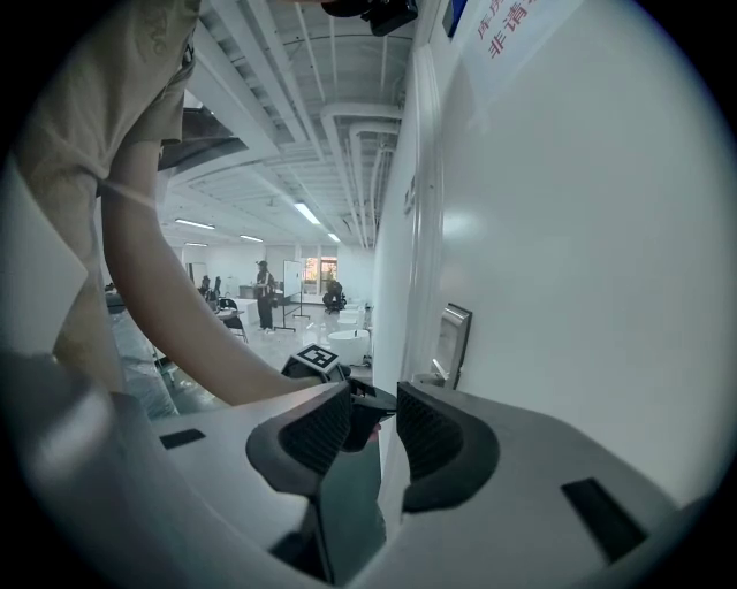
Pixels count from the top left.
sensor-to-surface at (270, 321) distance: 373 cm.
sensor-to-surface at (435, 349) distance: 32 cm.
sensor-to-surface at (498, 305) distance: 16 cm.
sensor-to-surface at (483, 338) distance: 19 cm.
